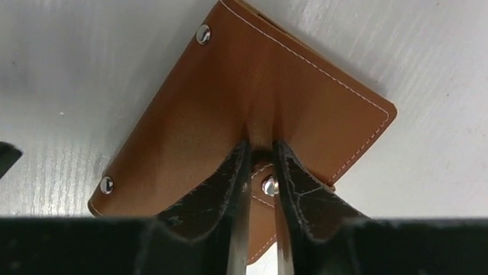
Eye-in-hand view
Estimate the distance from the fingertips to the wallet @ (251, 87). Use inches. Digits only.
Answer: 1
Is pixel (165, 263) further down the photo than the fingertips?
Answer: yes
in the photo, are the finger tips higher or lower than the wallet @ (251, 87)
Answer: lower
